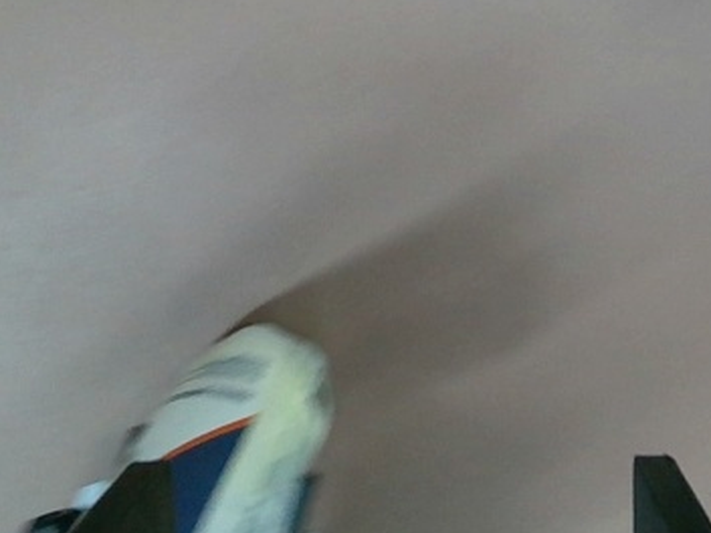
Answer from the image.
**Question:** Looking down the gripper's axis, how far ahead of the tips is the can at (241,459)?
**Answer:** about 5 in

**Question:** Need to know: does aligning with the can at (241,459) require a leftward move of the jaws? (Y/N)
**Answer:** Y

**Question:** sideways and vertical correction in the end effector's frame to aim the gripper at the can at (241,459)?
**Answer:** left: 3 in and down: 2 in

